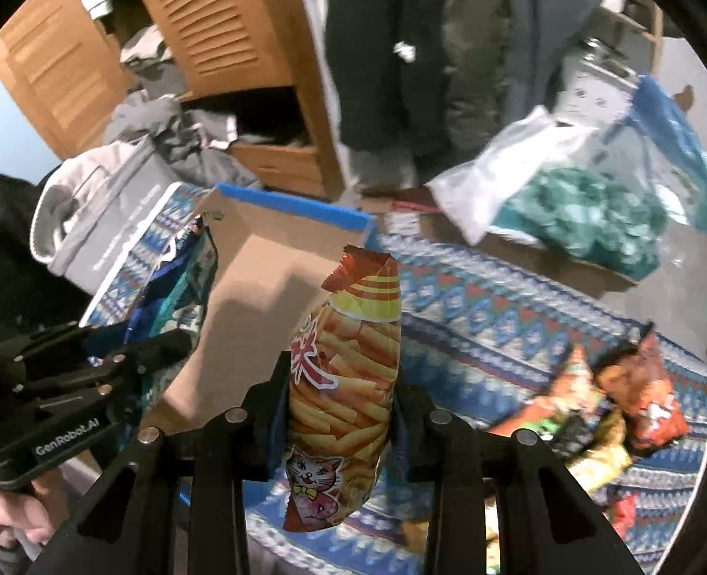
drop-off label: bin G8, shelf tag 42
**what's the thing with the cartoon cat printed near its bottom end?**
a snack packet

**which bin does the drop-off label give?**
bin G8

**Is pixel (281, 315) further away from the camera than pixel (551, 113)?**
No

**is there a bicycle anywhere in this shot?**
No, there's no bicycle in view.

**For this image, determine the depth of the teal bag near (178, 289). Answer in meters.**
0.128

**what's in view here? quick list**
Snack packets, an open box, black gripper arms, a patterned cloth, plastic bags, hanging clothes and a wooden cabinet.

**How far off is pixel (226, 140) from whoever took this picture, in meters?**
0.801

